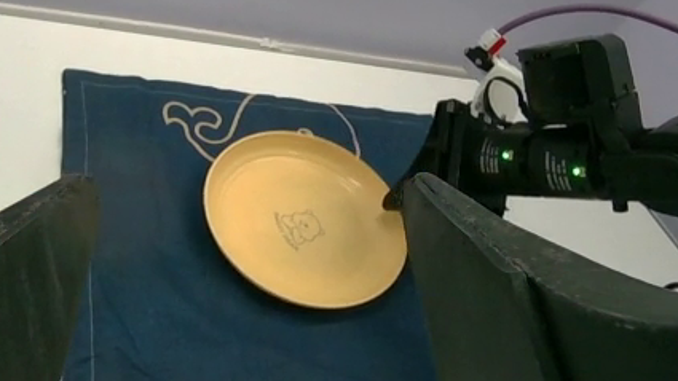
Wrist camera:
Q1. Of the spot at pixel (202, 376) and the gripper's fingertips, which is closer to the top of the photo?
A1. the gripper's fingertips

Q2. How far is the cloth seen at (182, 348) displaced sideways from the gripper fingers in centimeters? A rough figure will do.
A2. 6cm to the left

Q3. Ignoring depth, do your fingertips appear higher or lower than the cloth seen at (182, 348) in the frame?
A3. higher

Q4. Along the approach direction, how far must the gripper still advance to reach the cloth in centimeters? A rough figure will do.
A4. 8cm

